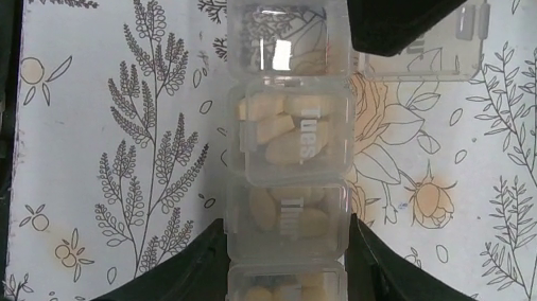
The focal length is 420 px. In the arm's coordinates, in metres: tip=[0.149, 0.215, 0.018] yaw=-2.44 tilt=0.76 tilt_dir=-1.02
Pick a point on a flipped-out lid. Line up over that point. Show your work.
Flipped-out lid: at (420, 64)
Where the gripper would land: (289, 227)
Offset right in the picture ≈ 0.050 m
Offset up in the picture ≈ 0.059 m
Picture right, in the arm's axes = (cos(yaw), sin(yaw)) = (cos(-2.44), sin(-2.44)) = (-0.764, -0.645)
Picture up, in the arm's axes = (-sin(yaw), cos(yaw)) = (0.645, -0.764)
Move = offset right × picture right + offset up × picture up = 0.050 × (-0.764, -0.645) + 0.059 × (0.645, -0.764) = (0.000, -0.077) m
New position = tip + move = (0.149, 0.215) + (0.000, -0.077) = (0.149, 0.138) m
Length of the move = √(0.000² + (-0.077)²) = 0.077 m
Already lined up (within 0.02 m)? 0.077 ≥ 0.02, so no
